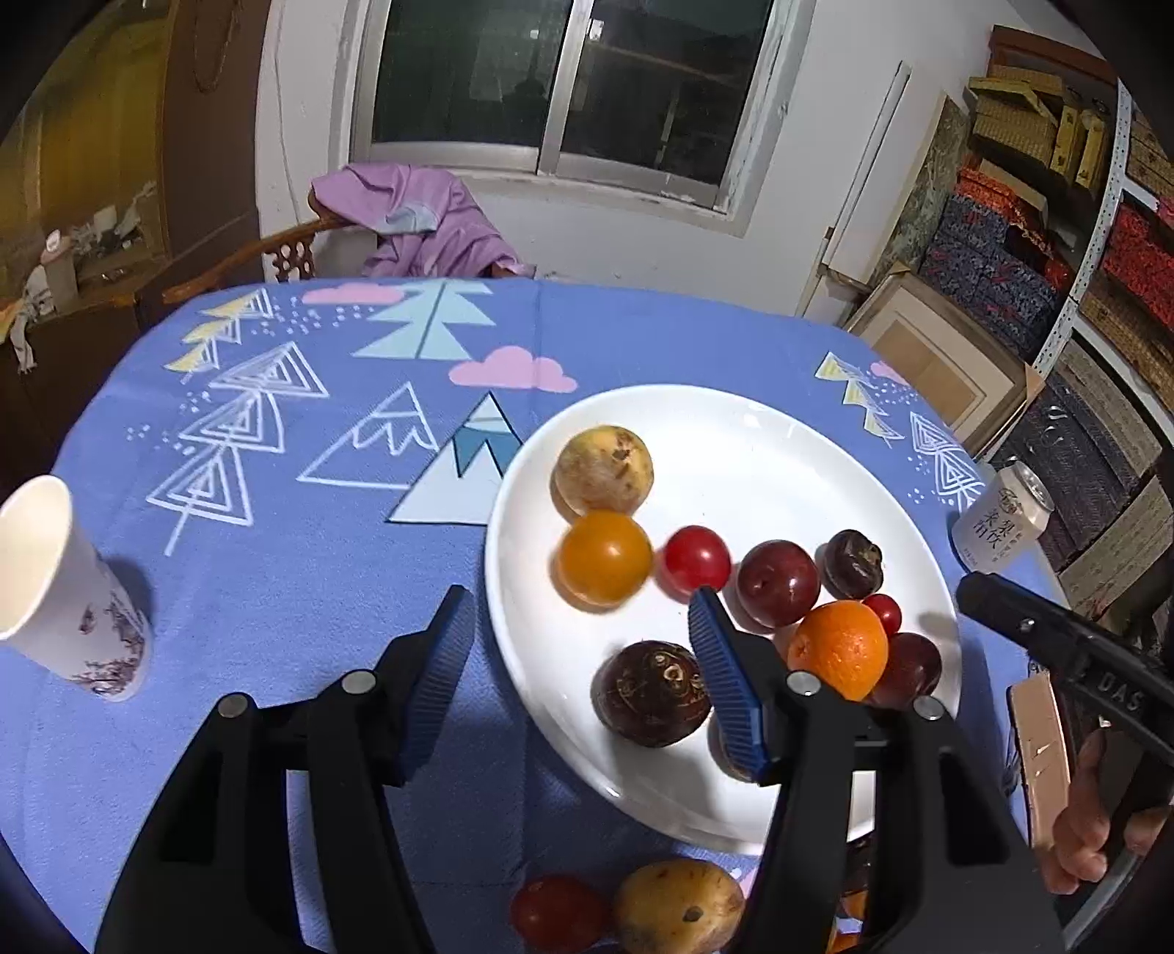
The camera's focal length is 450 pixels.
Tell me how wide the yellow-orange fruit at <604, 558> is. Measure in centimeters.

roughly 3.7 cm

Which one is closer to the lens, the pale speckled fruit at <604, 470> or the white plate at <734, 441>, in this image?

the pale speckled fruit

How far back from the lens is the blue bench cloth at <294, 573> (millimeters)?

roughly 174 mm

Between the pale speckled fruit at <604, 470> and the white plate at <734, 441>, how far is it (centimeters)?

roughly 11.7 cm

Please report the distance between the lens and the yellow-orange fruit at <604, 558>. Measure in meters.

roughly 0.170 m

